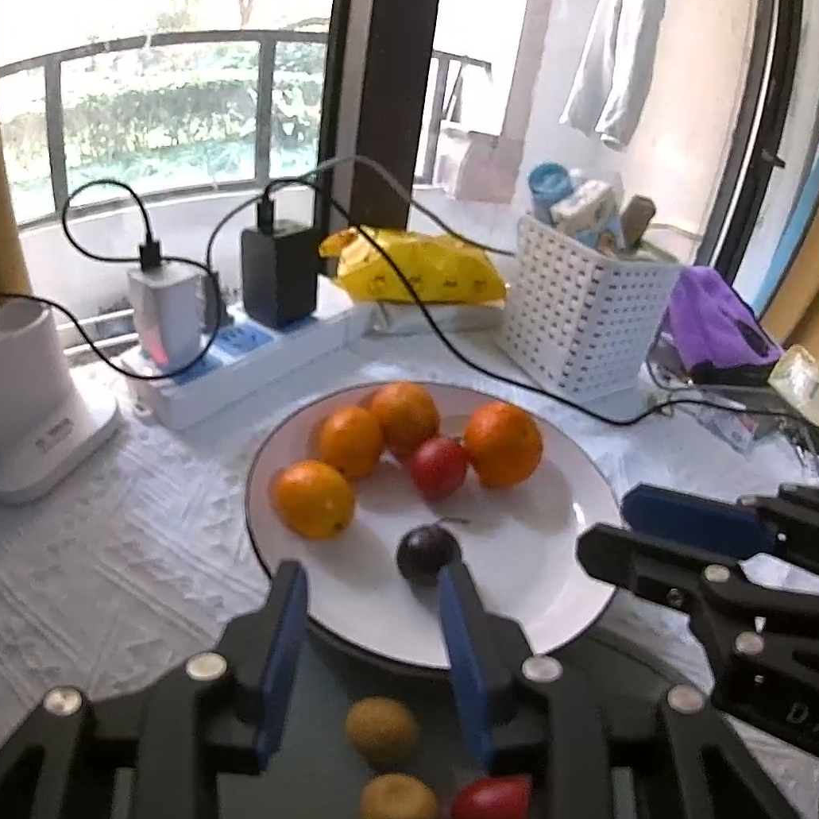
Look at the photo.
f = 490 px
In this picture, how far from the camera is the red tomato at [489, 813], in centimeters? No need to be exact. 12 centimeters
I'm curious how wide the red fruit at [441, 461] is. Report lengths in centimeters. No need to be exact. 3 centimeters
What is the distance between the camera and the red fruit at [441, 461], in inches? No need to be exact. 9 inches
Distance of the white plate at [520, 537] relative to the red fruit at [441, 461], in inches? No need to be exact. 2 inches
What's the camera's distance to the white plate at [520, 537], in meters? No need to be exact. 0.23 meters
